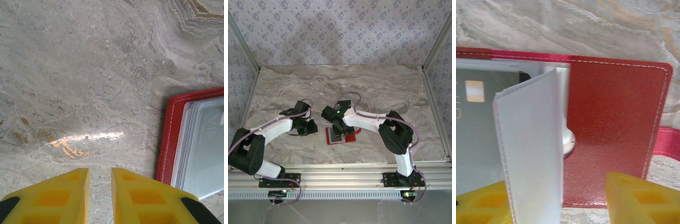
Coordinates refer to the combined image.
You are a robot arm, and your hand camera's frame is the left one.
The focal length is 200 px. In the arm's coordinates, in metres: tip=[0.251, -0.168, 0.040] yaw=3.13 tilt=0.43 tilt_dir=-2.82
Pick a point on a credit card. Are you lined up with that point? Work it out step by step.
Credit card: pixel (219, 145)
Going straight down, the gripper lands at: (81, 150)
Offset right in the image ≈ 0.110 m
Offset up in the image ≈ -0.016 m, after correcting for the viewing angle (in raw pixels, the point is above the landing spot)
Image right, in the arm's axes = (cos(yaw), sin(yaw)) = (cos(3.13), sin(3.13)) = (-1.000, 0.012)
Image up, in the arm's axes = (-sin(yaw), cos(yaw)) = (-0.012, -1.000)
Move = offset right × image right + offset up × image up = 0.110 × (-1.000, 0.012) + (-0.016) × (-0.012, -1.000) = (-0.110, 0.017) m
New position = tip + move = (0.251, -0.168) + (-0.110, 0.017) = (0.141, -0.151) m
Length of the move = √((-0.110)² + 0.017²) = 0.111 m
Lined up (within 0.02 m)? 0.111 ≥ 0.02, so no
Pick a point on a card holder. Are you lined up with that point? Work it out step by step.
Card holder: pixel (169, 135)
Going straight down, the gripper lands at: (81, 150)
Offset right in the image ≈ 0.062 m
Offset up in the image ≈ 0.001 m
Image right, in the arm's axes = (cos(yaw), sin(yaw)) = (cos(3.13), sin(3.13)) = (-1.000, 0.012)
Image up, in the arm's axes = (-sin(yaw), cos(yaw)) = (-0.012, -1.000)
Move = offset right × image right + offset up × image up = 0.062 × (-1.000, 0.012) + 0.001 × (-0.012, -1.000) = (-0.062, 0.000) m
New position = tip + move = (0.251, -0.168) + (-0.062, 0.000) = (0.189, -0.168) m
Length of the move = √((-0.062)² + 0.000²) = 0.062 m
Lined up (within 0.02 m)? 0.062 ≥ 0.02, so no
